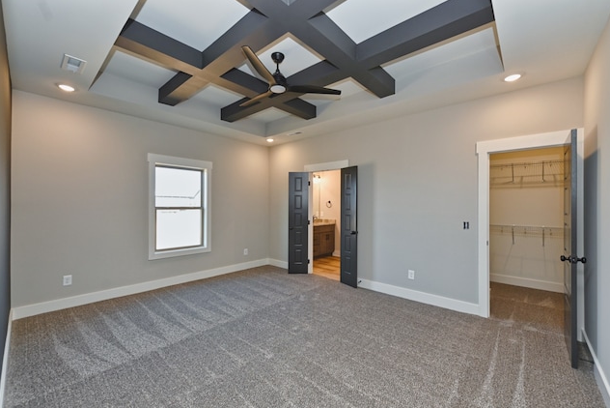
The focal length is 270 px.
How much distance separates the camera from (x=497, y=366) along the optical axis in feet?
7.86

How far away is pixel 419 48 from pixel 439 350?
116 inches

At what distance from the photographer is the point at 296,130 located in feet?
16.6

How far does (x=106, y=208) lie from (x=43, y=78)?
176 cm

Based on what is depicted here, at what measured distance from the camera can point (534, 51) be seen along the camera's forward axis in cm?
249

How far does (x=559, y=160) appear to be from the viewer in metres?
4.47

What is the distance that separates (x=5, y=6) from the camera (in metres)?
1.91

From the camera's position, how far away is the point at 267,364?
2.41m

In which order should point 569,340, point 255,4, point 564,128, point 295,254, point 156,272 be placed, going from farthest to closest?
point 295,254, point 156,272, point 564,128, point 569,340, point 255,4

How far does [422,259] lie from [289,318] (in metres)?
2.11

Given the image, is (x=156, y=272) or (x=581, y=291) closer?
(x=581, y=291)

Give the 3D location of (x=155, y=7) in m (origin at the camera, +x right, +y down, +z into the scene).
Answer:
(-1.32, -1.74, 2.43)

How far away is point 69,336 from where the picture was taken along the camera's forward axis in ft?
9.38

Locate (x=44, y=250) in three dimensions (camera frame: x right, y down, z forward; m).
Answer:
(-3.33, 0.60, 3.50)

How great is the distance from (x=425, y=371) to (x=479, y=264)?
5.97ft

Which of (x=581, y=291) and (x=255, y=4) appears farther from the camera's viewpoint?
(x=581, y=291)

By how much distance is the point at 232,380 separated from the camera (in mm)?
2201

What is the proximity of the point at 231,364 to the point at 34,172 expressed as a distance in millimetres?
3444

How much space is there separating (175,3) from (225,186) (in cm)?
342

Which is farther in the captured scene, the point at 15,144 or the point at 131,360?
the point at 15,144

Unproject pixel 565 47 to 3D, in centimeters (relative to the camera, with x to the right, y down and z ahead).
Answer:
(229, -137, 243)

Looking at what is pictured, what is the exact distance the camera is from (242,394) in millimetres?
2033

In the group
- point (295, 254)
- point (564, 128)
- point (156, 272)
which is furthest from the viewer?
point (295, 254)
